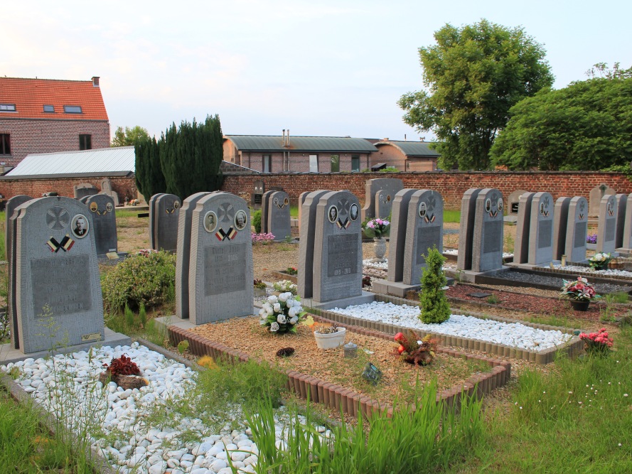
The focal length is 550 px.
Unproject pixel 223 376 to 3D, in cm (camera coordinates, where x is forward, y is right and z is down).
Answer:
(395, -66, 100)

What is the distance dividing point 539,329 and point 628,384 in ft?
6.33

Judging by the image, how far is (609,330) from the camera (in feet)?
19.9

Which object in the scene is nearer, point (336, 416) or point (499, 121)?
point (336, 416)

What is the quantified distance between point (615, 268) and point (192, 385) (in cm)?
900

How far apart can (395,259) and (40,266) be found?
4707 millimetres

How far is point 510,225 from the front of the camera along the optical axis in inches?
677

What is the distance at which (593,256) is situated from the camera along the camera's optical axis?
9.93 metres

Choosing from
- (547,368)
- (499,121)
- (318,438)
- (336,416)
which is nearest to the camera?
(318,438)

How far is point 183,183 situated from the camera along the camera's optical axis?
82.3ft

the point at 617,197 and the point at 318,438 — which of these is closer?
the point at 318,438

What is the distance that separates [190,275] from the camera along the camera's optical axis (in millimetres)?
6003

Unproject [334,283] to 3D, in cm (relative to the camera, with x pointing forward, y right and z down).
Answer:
(717, 24, 60)

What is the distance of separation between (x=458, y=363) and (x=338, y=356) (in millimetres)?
1021

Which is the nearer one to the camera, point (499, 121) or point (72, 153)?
point (499, 121)

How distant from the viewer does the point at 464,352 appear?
497cm

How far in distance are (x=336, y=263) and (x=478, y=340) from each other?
91.7 inches

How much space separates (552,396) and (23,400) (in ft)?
11.9

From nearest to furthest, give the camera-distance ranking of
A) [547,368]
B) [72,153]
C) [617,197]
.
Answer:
[547,368] < [617,197] < [72,153]

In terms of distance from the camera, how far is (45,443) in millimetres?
3092

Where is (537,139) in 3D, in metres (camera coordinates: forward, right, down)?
(23.57, 9.55, -4.21)

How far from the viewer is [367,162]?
42.5 meters

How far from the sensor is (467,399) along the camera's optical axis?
12.8ft
